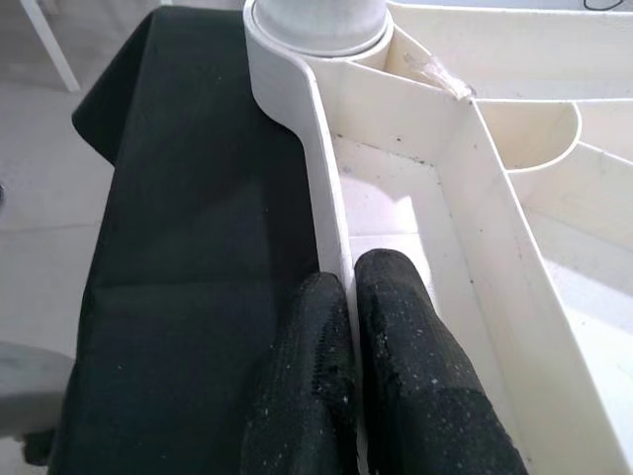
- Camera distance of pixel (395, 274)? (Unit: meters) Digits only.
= 0.079
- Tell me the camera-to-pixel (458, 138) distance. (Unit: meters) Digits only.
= 0.163
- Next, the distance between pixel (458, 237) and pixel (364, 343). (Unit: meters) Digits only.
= 0.102
